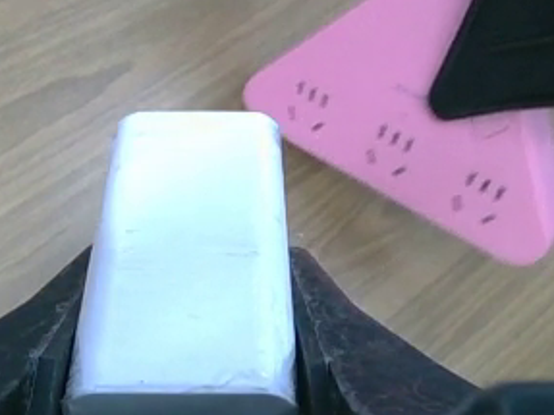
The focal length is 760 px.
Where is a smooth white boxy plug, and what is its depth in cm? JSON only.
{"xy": [190, 251], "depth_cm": 10.2}
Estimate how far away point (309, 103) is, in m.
0.334
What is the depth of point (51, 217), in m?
0.335
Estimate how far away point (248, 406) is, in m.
0.088
